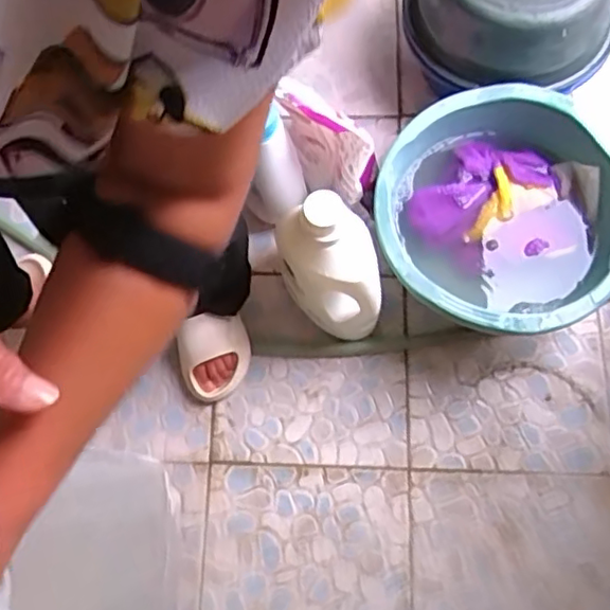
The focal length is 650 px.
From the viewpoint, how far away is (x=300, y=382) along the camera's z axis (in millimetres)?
1010

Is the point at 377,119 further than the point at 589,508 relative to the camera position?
Yes

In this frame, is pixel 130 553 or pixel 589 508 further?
pixel 589 508

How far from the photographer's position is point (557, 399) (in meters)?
1.000

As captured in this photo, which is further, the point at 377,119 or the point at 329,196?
the point at 377,119

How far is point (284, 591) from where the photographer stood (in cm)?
93.4

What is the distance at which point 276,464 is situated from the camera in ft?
3.217

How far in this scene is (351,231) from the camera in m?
0.802

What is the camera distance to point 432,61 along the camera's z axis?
1.066m

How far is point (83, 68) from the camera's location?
226 mm

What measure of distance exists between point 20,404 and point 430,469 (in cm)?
78.7

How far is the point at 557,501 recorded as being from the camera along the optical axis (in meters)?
0.959

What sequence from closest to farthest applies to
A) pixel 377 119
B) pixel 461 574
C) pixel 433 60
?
pixel 461 574
pixel 433 60
pixel 377 119

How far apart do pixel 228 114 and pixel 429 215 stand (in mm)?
822

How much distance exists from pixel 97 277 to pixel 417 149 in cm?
78.8

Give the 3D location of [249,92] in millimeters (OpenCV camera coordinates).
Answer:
(-19, -73, 221)

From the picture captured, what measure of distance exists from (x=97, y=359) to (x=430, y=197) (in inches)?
31.48

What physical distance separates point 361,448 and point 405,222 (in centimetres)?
34.3

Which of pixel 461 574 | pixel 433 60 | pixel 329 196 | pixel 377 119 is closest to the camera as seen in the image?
pixel 329 196

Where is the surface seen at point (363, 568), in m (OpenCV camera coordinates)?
(0.082, 0.367, 0.938)

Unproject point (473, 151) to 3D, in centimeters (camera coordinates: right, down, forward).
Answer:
(26.3, -23.9, 101.2)

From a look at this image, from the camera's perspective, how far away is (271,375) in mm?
1014

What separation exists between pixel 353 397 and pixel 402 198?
12.31 inches
